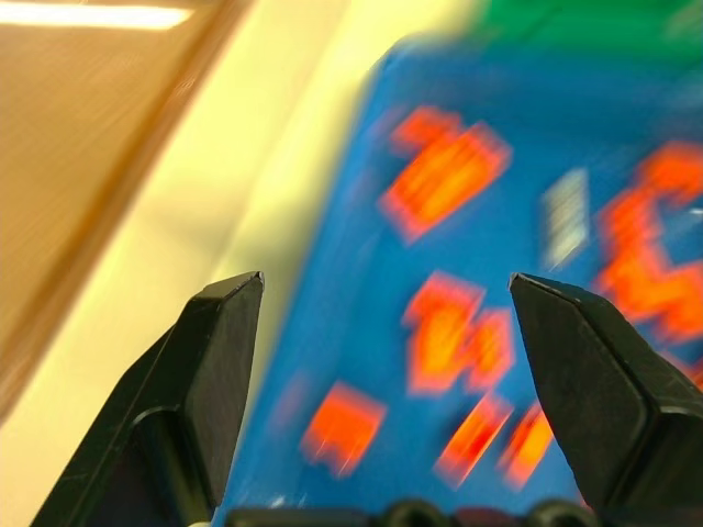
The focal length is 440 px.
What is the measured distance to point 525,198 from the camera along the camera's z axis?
0.244 metres

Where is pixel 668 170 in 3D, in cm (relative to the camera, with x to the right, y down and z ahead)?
(17.5, -5.4, 23.4)

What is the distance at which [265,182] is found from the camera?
11.30 inches

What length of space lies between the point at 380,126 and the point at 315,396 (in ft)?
0.517

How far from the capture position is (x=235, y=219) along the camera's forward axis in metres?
0.283

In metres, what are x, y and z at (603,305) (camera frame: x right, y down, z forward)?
(0.045, 0.007, 0.075)

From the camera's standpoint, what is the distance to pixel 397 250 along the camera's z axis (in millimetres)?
246

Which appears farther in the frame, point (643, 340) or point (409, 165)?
point (409, 165)

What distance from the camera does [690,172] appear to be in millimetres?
231

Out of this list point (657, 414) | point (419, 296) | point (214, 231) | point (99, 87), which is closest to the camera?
point (657, 414)

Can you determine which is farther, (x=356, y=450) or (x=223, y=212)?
(x=223, y=212)

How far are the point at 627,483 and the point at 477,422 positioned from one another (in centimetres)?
14.7

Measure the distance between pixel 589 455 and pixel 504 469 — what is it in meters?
0.142

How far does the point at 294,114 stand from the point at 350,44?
0.071 meters

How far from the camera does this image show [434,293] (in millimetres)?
233

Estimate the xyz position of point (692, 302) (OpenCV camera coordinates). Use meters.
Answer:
(0.168, 0.017, 0.209)

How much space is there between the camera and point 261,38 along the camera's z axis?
1.111ft

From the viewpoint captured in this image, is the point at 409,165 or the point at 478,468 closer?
the point at 478,468

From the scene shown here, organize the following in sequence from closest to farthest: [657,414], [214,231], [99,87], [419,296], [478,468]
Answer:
[657,414], [478,468], [419,296], [214,231], [99,87]

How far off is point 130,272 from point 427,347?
0.651 ft

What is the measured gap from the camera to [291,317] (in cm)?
20.1

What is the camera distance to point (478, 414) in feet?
0.678

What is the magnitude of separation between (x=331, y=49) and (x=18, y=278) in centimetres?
26.9
